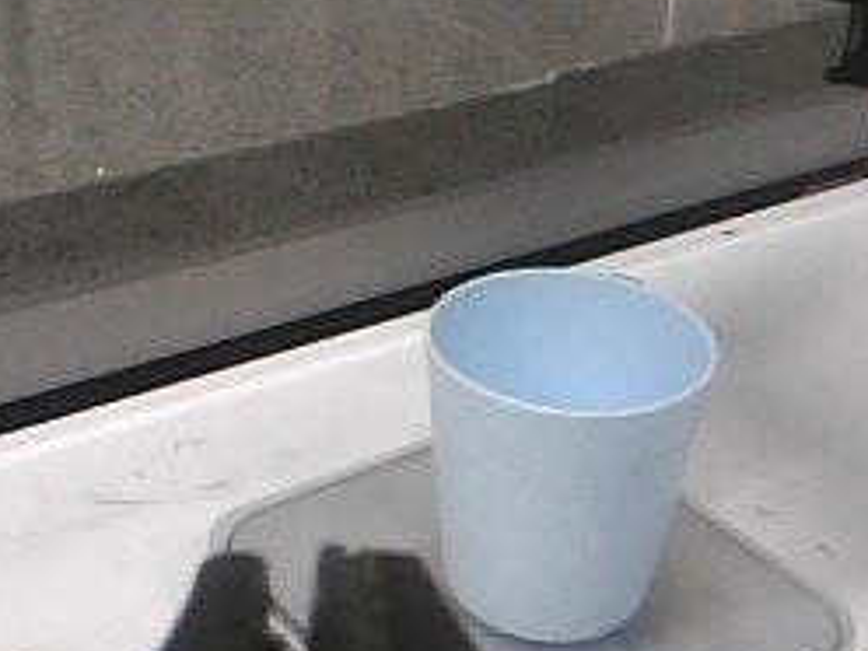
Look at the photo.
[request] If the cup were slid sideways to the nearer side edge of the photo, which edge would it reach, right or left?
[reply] Right.
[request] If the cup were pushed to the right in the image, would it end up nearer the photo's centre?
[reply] No.
